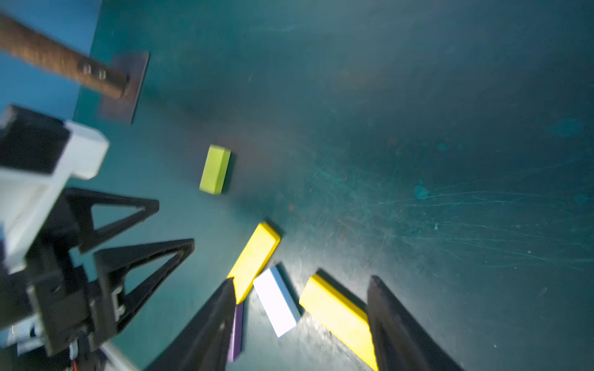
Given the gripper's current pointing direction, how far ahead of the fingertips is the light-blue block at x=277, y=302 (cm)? Around 9.3 centimeters.
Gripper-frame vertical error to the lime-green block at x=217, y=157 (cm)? Down by 2.0 centimeters.
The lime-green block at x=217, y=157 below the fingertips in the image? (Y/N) N.
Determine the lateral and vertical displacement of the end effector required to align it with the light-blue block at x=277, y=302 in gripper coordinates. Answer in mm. Left by 23 millimeters and down by 140 millimeters.
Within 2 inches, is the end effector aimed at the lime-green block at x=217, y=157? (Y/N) N.
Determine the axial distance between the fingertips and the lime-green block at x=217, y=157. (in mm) Around 214 millimeters.
